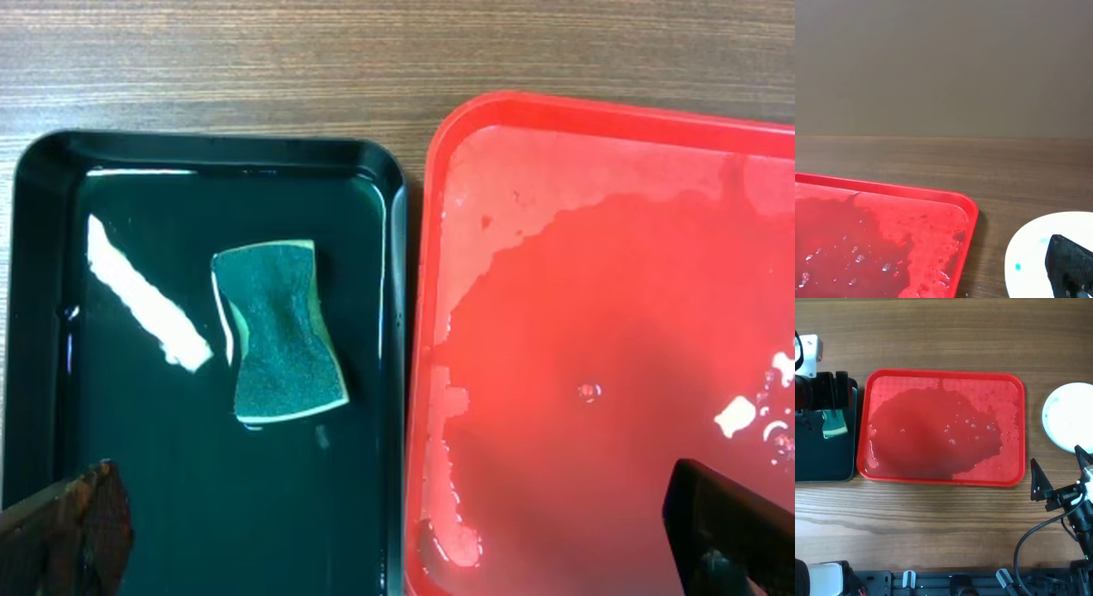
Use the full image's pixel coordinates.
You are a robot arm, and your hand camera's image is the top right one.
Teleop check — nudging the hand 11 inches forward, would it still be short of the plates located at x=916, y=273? No.
